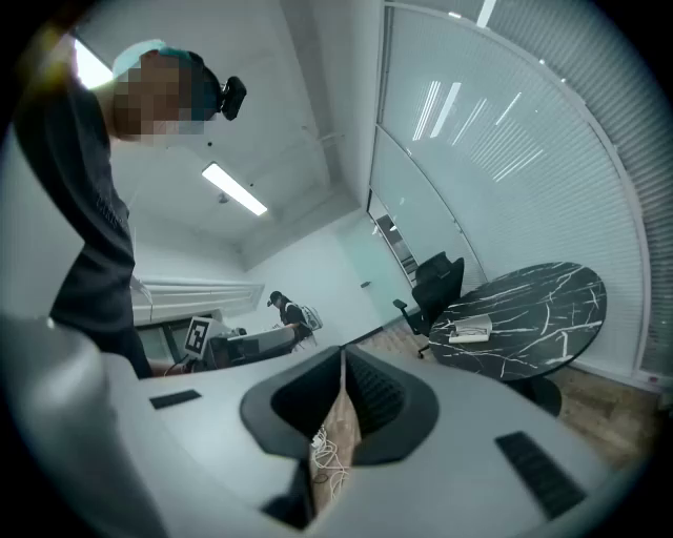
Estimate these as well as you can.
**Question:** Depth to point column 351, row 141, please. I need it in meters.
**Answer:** 2.06

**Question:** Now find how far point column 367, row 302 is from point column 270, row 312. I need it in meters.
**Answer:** 2.11

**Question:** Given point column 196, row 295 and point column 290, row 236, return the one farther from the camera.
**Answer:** point column 290, row 236

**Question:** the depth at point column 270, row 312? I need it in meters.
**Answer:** 3.27

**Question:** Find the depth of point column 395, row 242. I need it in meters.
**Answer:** 3.27

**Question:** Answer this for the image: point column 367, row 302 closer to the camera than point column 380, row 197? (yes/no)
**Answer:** No.

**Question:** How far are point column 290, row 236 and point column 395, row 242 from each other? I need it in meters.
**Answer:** 2.35

